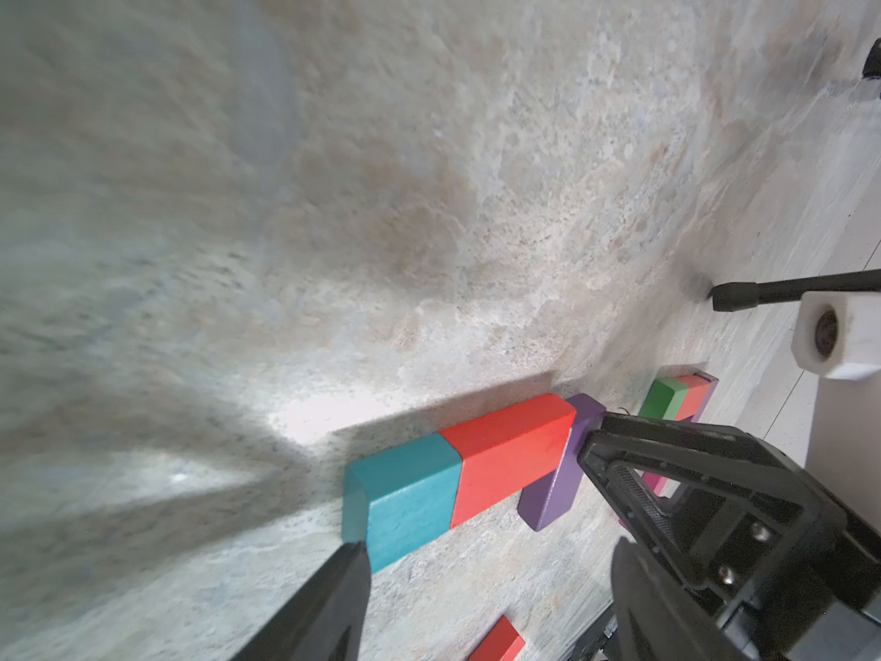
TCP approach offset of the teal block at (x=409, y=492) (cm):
1.0
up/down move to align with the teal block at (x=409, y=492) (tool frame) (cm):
1.1 up
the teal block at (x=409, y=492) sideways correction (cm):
2.2 left
